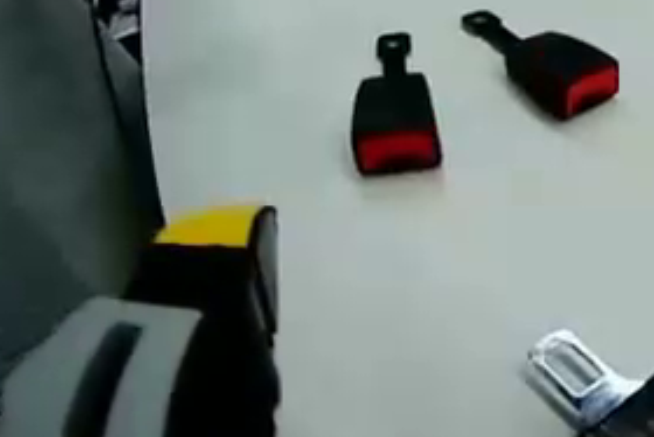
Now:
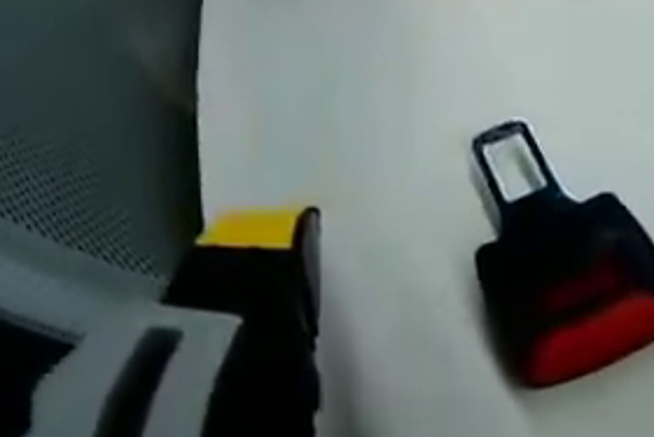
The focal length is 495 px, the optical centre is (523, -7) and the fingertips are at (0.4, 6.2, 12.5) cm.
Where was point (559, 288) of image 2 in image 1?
out of view
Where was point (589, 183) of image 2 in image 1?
[643, 367]
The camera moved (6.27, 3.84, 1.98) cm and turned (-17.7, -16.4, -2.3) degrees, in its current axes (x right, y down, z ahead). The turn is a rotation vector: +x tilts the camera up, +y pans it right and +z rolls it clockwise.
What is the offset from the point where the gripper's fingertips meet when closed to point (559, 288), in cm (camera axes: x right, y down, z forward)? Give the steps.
Same point in image 1: out of view, so can't triangulate
Estimated depth ~ 10.7 cm
Right of the camera ~ 0.9 cm
Down from the camera ~ 7.3 cm
Offset = (right, down, depth) - fingertips = (0.9, 7.3, 10.7) - (0.4, 6.2, 12.5) = (0.5, 1.1, -1.8) cm
Between the fingers? maybe
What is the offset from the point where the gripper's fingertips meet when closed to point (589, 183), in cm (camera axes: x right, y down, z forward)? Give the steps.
Same point in image 1: (643, 367)
Lens distortion: too large to triangulate
Estimated depth ~ 15.7 cm
Right of the camera ~ 2.2 cm
Down from the camera ~ 6.4 cm
Offset = (right, down, depth) - fingertips = (2.2, 6.4, 15.7) - (0.4, 6.2, 12.5) = (1.8, 0.2, 3.2) cm
Between the fingers? no
